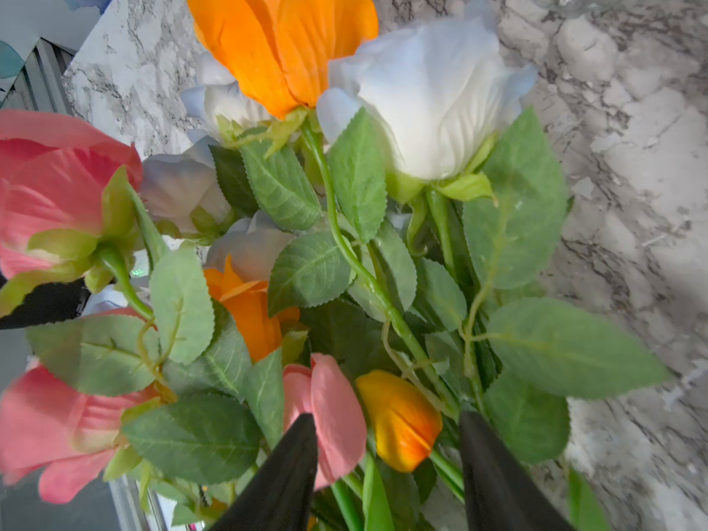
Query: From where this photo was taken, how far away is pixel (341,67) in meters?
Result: 0.100 m
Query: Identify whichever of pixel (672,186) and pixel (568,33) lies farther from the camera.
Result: pixel (568,33)
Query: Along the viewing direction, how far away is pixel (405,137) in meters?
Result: 0.099 m
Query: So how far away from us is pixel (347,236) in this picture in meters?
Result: 0.130 m
